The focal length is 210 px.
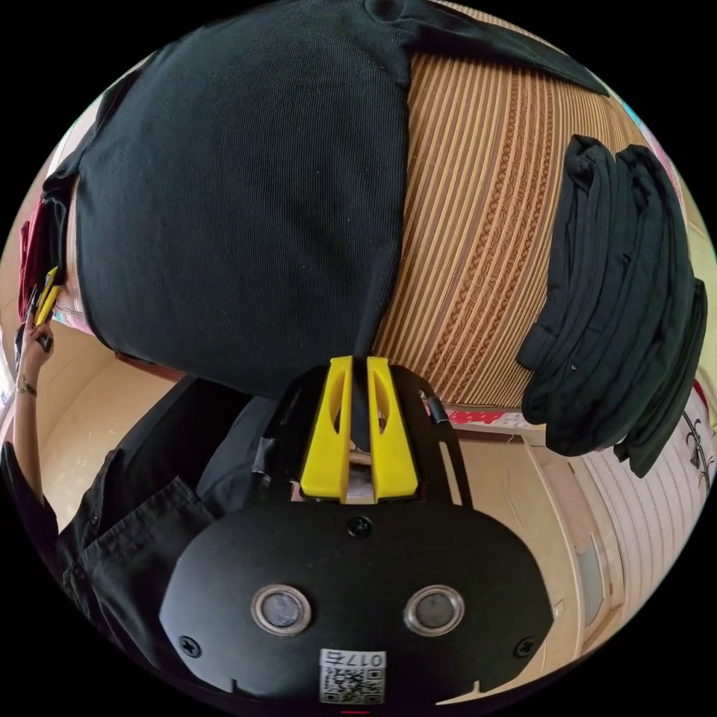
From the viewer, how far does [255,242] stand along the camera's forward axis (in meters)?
0.163

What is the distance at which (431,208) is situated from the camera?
0.150 metres

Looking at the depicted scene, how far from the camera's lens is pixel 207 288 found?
7.42 inches

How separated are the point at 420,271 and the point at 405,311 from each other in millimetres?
44

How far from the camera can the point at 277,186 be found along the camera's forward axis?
0.438 ft

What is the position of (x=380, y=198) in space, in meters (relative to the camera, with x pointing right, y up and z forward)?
(0.021, 0.139, 0.140)

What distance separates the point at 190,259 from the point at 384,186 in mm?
210

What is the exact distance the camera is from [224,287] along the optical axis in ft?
0.617

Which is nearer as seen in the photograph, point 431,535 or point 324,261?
point 431,535

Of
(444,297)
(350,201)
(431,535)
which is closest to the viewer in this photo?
(431,535)

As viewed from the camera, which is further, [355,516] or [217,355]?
[217,355]

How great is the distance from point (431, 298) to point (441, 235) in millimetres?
64

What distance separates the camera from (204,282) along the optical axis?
0.184 meters

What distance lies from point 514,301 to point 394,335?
0.154 meters

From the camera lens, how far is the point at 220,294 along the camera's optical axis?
0.193 meters

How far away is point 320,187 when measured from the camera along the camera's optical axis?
0.137m

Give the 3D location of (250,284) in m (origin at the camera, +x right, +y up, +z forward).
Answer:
(-0.106, 0.082, 0.187)

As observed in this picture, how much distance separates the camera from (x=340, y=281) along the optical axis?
0.187 meters

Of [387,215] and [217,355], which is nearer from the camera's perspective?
[387,215]

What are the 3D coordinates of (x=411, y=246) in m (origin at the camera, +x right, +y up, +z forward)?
(0.052, 0.111, 0.172)

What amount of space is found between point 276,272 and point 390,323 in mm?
126

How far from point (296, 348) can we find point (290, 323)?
0.030 meters

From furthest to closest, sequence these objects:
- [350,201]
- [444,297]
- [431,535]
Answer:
[444,297]
[350,201]
[431,535]
